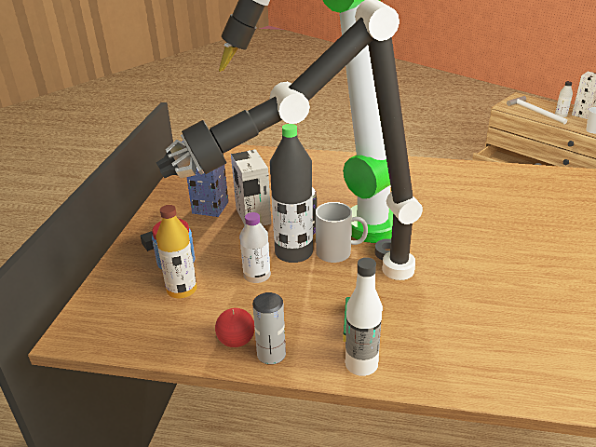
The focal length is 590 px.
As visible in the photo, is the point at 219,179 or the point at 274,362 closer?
the point at 274,362

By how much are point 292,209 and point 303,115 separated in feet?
0.968

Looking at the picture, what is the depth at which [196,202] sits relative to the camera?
1483 mm

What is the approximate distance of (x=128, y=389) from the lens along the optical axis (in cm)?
171.0

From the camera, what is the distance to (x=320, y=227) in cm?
129.0

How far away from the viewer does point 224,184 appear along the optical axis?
150.6 cm

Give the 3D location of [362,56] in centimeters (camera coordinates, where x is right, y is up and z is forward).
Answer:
(13.1, 33.8, 119.6)

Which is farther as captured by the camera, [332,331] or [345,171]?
[345,171]

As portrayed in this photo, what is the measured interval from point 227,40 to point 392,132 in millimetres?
662

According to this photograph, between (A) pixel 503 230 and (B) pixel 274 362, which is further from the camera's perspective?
(A) pixel 503 230

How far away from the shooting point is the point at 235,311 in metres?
1.103

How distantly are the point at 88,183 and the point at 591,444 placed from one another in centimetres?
168.2

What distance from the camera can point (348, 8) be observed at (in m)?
1.139

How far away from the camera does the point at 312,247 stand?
1.348m

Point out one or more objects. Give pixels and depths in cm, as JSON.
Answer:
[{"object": "can", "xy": [269, 328], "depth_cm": 102.6}, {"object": "bottle", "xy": [175, 254], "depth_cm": 117.8}, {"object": "mug", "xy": [335, 233], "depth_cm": 128.3}]

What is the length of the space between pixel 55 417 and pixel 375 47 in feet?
3.470

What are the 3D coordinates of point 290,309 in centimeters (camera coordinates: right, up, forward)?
(-1.6, -17.5, 120.3)

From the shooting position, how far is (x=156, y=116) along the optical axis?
68.60 inches
